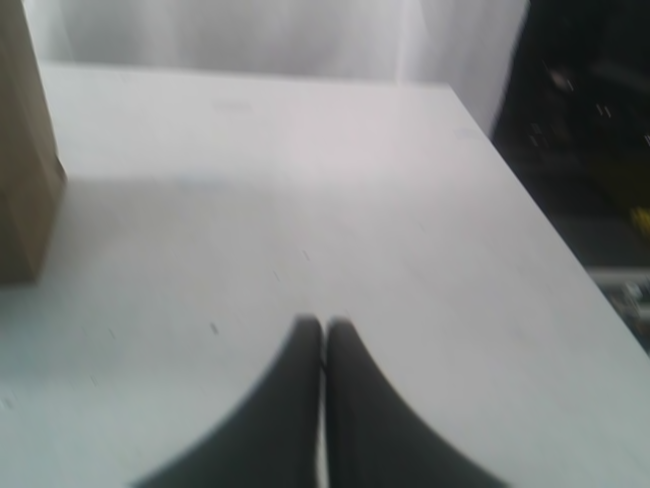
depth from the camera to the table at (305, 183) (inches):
19.7
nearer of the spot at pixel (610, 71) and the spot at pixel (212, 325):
spot at pixel (212, 325)
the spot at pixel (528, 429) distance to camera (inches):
11.6
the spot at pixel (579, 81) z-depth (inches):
87.6
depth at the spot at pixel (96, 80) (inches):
26.4
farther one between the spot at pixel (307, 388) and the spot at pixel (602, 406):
spot at pixel (602, 406)
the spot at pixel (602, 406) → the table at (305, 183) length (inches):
12.2
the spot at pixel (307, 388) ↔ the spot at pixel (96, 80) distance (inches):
27.2
